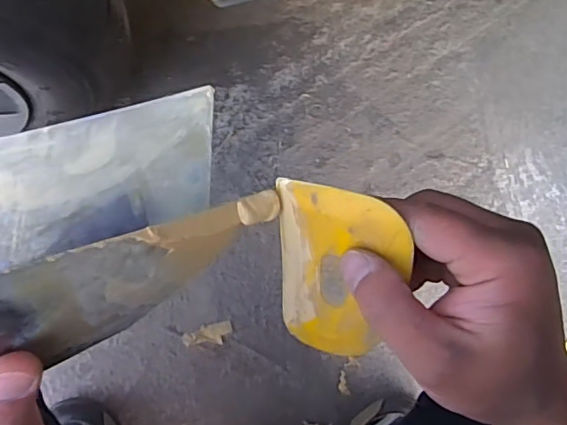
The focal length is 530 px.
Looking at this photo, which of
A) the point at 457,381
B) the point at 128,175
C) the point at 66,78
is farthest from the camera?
the point at 66,78

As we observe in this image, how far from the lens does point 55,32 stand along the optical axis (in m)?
0.35

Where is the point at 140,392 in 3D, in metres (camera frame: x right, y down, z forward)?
(-0.184, 0.236, 0.727)

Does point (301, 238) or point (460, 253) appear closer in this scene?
point (460, 253)

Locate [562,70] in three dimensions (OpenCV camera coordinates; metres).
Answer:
(0.397, -0.204, 0.719)

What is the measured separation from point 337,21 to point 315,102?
0.367 feet

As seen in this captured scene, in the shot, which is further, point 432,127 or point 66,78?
point 432,127

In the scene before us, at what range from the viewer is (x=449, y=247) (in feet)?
0.73

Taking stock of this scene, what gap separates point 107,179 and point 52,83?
0.21 meters

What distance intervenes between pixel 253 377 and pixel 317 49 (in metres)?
0.45

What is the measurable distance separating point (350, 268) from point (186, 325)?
519mm

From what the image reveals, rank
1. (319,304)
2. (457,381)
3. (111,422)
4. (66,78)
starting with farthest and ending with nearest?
(111,422) → (66,78) → (319,304) → (457,381)

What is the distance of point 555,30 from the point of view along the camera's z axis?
0.71 metres

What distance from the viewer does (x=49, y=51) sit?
362 mm

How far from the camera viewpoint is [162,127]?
0.24 m

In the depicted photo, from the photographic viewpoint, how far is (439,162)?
0.72m

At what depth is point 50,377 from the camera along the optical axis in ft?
2.38

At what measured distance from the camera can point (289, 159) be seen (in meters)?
0.72

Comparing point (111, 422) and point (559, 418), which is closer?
point (559, 418)

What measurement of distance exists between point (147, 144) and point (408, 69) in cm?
55.5

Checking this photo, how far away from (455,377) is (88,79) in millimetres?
343

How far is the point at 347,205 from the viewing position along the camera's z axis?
0.783ft

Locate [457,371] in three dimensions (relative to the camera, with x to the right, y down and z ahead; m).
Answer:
(0.072, 0.066, 0.215)
